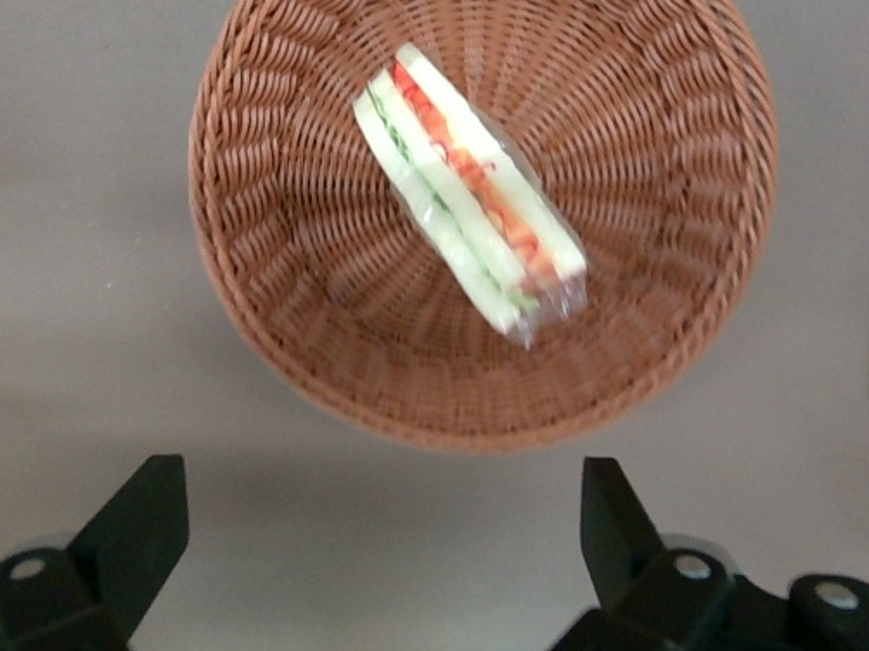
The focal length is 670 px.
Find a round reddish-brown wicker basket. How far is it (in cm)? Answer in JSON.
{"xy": [662, 89], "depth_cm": 36.0}
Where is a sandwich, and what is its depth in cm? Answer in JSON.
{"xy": [469, 208], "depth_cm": 29.2}
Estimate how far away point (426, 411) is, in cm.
38.7
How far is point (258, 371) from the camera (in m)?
0.424
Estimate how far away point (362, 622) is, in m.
0.481
